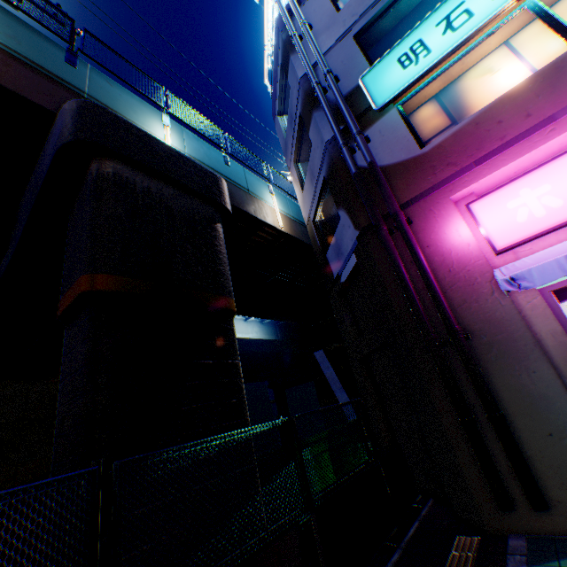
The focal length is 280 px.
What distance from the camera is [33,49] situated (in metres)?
6.52

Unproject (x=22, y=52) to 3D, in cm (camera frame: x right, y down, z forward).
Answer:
(-576, -510, 626)

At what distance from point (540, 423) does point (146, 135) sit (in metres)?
9.58

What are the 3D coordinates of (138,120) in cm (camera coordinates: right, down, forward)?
(-419, -473, 820)

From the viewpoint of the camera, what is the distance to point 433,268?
5.55 meters

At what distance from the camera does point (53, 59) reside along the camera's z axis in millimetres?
6824

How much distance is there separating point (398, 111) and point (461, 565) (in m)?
8.48

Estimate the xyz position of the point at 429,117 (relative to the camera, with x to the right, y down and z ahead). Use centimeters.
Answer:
(351, -401, 684)

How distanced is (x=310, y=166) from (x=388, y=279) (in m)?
5.37

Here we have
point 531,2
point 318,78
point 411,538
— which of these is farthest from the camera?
point 318,78

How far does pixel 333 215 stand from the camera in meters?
9.87

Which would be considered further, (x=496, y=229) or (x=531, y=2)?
(x=531, y=2)

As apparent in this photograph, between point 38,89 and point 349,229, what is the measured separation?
304 inches

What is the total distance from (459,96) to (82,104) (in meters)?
8.30

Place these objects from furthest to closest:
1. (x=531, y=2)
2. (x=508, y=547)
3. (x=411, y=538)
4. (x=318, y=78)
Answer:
(x=318, y=78) > (x=531, y=2) > (x=411, y=538) > (x=508, y=547)

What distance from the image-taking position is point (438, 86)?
22.1 feet

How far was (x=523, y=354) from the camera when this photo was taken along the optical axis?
176 inches

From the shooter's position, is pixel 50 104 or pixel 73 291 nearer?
pixel 73 291

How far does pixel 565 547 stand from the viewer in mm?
3627

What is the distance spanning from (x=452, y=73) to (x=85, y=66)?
30.3ft

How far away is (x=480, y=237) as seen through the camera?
212 inches

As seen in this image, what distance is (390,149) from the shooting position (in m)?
6.64

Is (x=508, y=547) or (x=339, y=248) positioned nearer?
(x=508, y=547)
